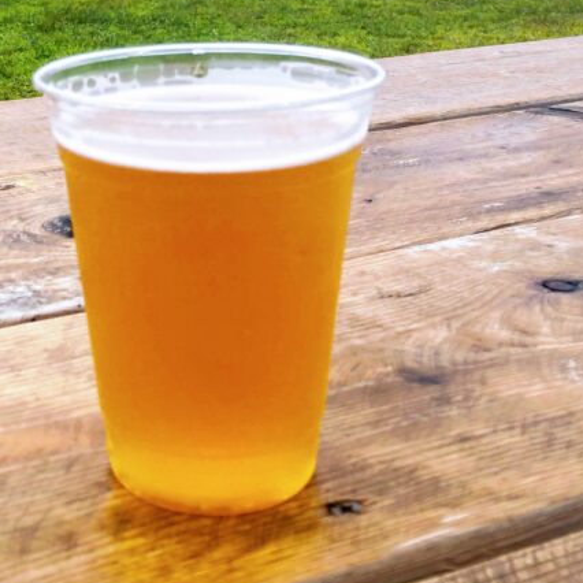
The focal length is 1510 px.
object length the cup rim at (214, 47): 9.6 cm
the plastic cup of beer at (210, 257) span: 12.3 cm
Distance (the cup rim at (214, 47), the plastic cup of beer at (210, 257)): 6.0 cm
